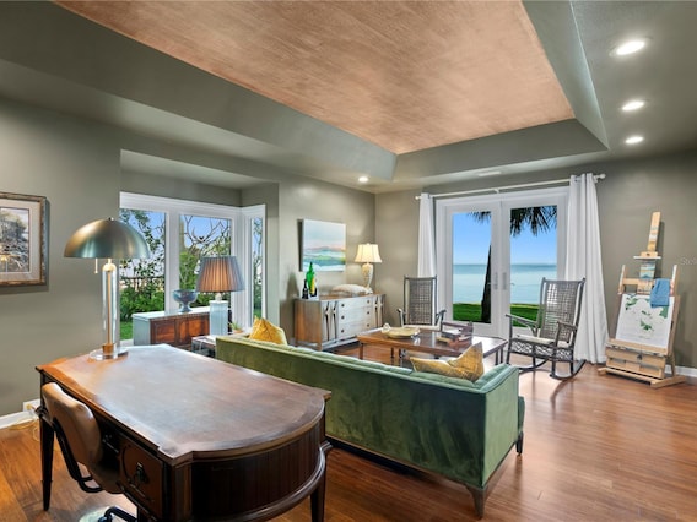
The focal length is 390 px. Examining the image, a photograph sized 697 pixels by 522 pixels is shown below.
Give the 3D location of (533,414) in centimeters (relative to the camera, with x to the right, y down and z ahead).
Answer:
(159, 133, 343)

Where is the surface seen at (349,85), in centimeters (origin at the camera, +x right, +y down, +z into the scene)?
(0, -164, 362)

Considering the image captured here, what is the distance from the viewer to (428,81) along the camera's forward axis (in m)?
3.56

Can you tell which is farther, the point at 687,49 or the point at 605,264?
the point at 605,264

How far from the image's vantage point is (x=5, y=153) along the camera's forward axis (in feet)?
9.63

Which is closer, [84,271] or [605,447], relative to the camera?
[605,447]

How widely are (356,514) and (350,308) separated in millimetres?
3874

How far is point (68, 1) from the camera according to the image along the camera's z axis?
7.80ft

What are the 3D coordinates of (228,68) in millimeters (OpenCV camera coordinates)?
(-1020, -1643, 3261)

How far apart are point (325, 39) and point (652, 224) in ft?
14.2

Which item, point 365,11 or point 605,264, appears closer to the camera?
point 365,11

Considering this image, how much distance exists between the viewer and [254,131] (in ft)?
13.1

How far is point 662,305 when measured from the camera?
4414 mm

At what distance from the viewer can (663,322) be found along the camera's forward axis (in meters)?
4.38

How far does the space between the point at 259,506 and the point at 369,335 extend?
3.10 metres

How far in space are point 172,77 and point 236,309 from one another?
3762mm

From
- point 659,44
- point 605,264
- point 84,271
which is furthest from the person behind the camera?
point 605,264

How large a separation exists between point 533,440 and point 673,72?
2743mm

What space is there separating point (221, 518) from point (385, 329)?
128 inches

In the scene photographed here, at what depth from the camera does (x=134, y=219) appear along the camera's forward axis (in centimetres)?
483

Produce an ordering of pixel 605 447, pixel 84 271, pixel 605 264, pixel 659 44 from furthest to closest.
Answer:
1. pixel 605 264
2. pixel 84 271
3. pixel 605 447
4. pixel 659 44

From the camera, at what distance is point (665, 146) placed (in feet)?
14.7

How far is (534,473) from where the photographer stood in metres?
2.49
